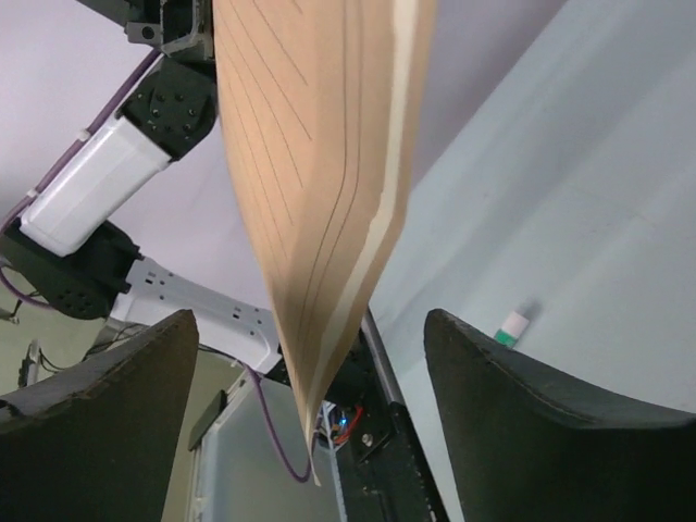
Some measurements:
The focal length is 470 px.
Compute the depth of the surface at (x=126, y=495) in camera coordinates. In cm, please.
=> Close to 8.9 cm.
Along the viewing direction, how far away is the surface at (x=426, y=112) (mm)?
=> 777 mm.
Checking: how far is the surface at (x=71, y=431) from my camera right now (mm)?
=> Roughly 68 mm.
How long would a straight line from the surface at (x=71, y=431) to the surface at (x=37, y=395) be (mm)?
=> Looks like 12 mm.
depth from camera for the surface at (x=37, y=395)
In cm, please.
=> That's 7.5 cm.
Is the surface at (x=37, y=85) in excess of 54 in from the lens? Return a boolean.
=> False
